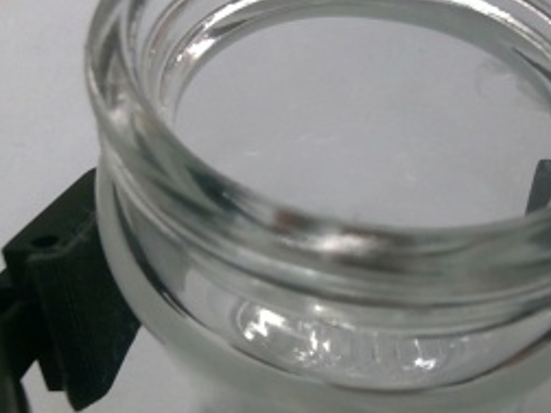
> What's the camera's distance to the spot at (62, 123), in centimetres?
21.1 centimetres
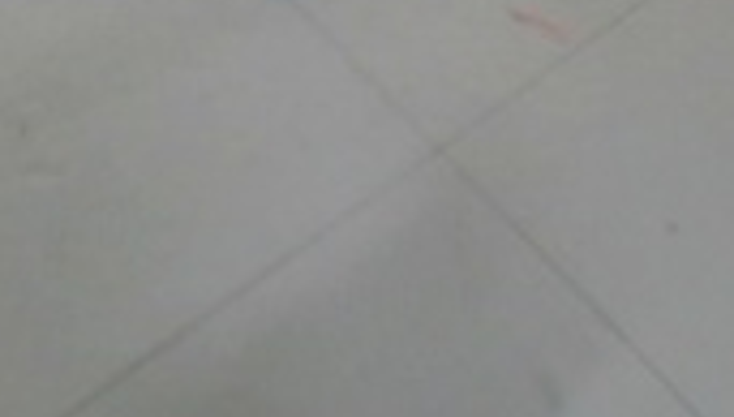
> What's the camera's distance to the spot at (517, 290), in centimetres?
17.0 centimetres
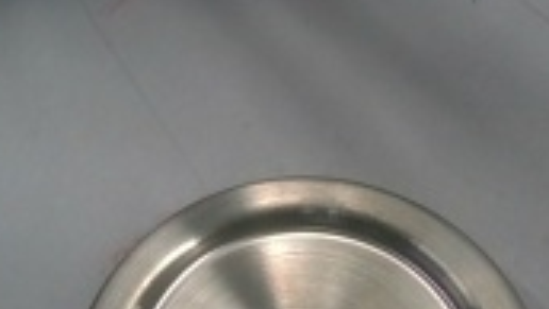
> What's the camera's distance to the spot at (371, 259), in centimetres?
11.4 centimetres
